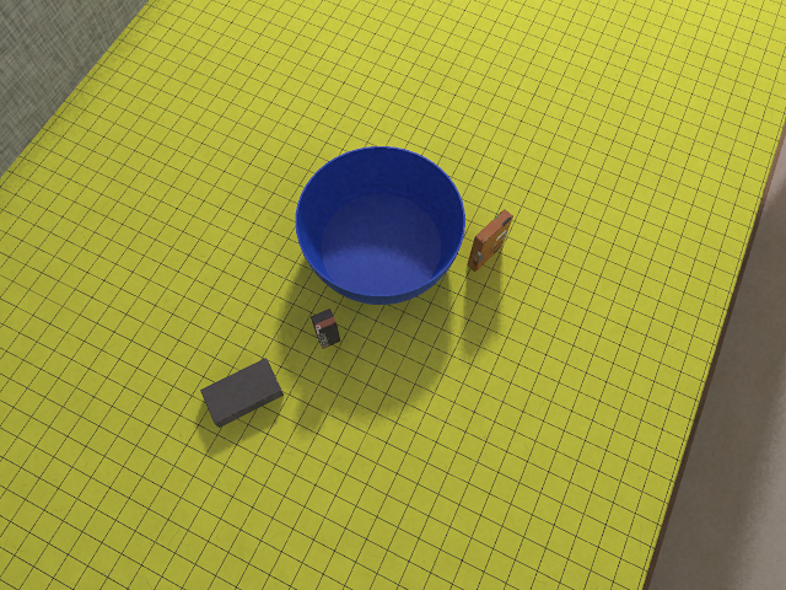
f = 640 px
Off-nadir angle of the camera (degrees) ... 22 deg
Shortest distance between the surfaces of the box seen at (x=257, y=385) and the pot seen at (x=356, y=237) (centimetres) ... 9.8 cm
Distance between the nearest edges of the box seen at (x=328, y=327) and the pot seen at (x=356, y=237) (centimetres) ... 2.1 cm
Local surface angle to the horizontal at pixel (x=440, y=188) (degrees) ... 78 deg
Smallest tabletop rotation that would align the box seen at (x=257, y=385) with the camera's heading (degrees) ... 61 deg
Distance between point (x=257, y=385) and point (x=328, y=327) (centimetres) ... 9.6 cm
